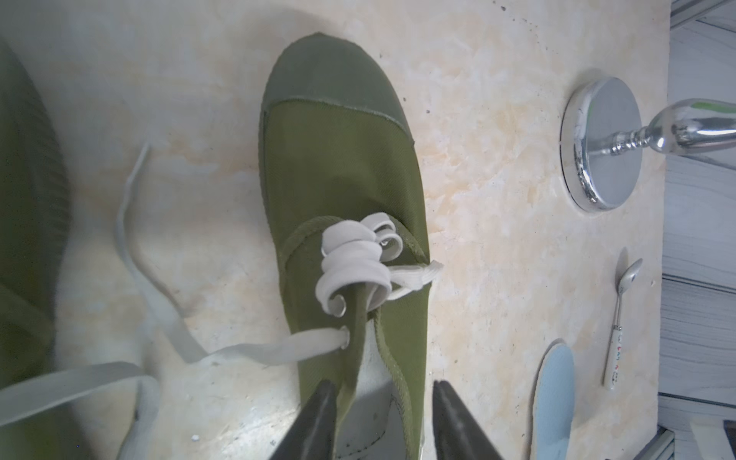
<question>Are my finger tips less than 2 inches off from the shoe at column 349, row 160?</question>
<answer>no</answer>
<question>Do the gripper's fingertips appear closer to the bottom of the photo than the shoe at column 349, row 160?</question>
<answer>yes</answer>
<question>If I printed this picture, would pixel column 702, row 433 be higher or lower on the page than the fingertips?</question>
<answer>lower</answer>
